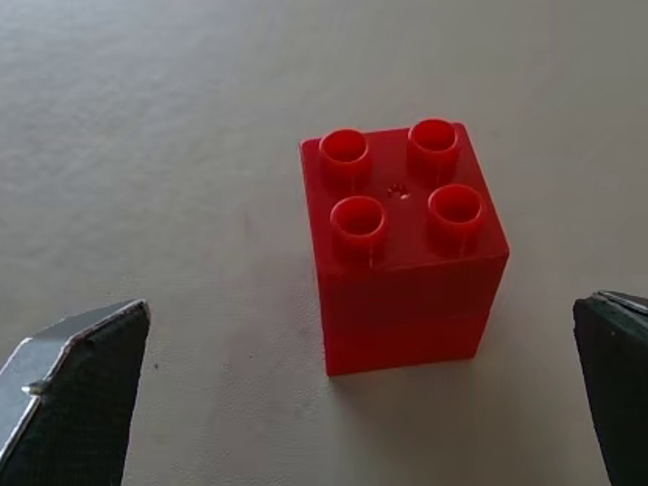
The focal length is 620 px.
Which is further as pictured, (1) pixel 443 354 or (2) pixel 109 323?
(1) pixel 443 354

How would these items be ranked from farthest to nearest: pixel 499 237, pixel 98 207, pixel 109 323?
pixel 98 207
pixel 499 237
pixel 109 323

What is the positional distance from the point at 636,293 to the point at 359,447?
0.069 meters

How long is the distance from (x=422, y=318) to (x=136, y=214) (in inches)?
3.06

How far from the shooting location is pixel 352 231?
10.6cm

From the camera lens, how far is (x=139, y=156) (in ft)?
0.533

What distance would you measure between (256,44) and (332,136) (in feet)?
0.289

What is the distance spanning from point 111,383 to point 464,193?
0.209ft

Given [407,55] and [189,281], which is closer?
[189,281]

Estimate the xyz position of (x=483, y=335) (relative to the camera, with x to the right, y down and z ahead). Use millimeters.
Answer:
(34, 20, 131)

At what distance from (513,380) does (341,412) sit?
3.5 centimetres

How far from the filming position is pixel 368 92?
6.87 inches

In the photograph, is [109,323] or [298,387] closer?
[109,323]

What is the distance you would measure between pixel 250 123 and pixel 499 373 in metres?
0.092

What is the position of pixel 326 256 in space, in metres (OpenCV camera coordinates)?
(0.000, 0.002, 0.105)

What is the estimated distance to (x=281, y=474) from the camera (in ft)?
0.380

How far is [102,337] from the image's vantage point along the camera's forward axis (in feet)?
0.260

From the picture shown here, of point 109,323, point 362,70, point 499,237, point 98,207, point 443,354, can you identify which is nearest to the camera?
point 109,323

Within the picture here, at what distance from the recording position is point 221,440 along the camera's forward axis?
0.120m

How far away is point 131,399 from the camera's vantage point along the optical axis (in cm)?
8.9

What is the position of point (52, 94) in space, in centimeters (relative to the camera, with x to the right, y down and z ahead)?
(-7.9, -4.3, 17.6)

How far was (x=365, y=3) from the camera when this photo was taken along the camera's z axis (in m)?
0.198

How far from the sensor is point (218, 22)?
0.194 m
